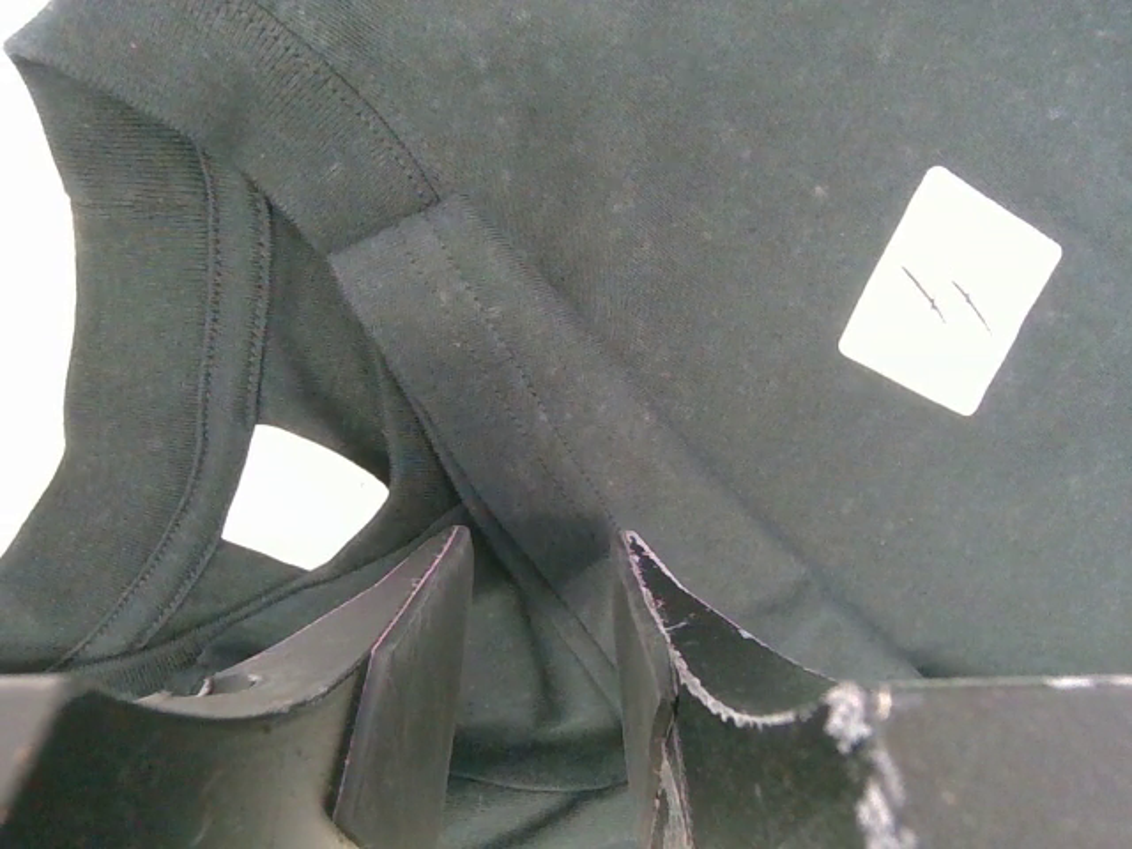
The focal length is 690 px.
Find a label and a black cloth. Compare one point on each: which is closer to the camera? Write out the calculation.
Label: pixel (961, 275), depth ≈ 17.3 cm
Black cloth: pixel (536, 255), depth ≈ 14.6 cm
Depths: 14.6 < 17.3
Answer: black cloth
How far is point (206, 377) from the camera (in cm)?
13.8
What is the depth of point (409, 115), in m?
0.132
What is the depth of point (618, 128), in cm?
14.3
